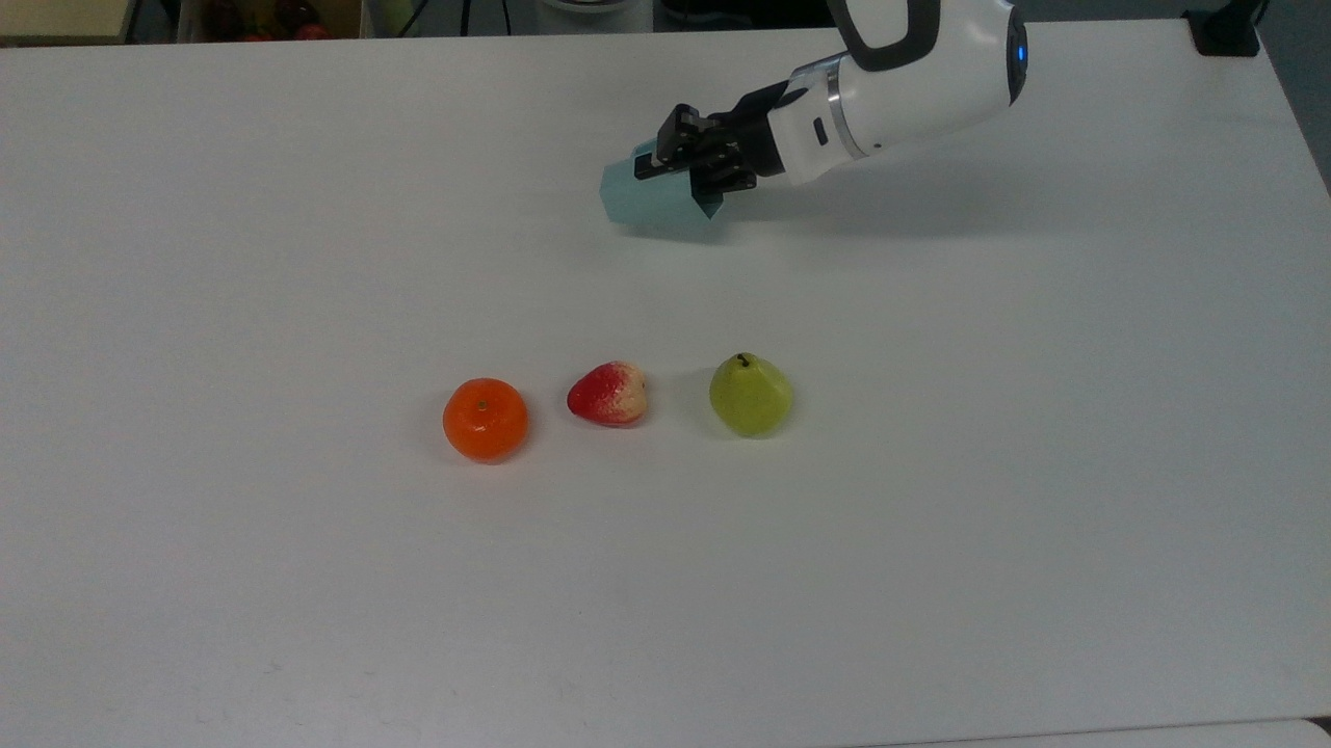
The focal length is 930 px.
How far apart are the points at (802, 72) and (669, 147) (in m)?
0.137
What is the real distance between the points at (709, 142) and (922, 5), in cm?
22.1
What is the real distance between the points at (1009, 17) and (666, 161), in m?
0.320
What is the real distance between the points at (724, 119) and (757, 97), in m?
0.035
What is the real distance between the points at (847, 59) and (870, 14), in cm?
5.6
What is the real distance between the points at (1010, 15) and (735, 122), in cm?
23.2
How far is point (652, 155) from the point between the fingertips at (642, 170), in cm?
3.0
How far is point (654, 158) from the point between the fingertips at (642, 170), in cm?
3.1
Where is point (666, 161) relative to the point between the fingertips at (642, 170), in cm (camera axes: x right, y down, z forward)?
2.3, 0.0, -4.0
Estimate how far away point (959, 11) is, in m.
0.679
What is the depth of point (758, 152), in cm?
80.0
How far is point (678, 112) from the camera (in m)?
0.810
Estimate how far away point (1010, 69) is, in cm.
68.2
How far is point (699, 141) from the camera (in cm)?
83.3
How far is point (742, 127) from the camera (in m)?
0.798
